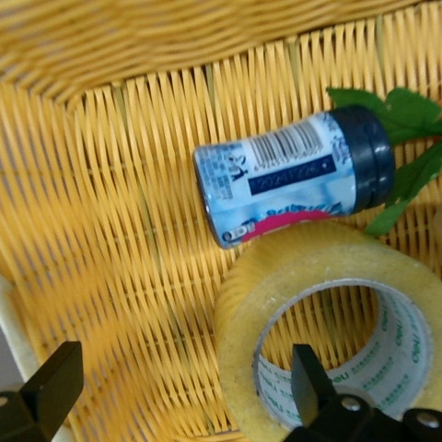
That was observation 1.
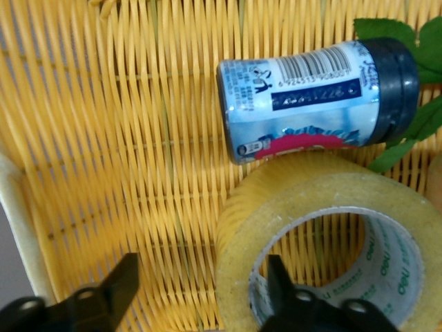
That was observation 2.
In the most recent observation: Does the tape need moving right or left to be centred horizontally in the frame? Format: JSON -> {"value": "left"}
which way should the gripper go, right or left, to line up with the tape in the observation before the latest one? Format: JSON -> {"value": "right"}
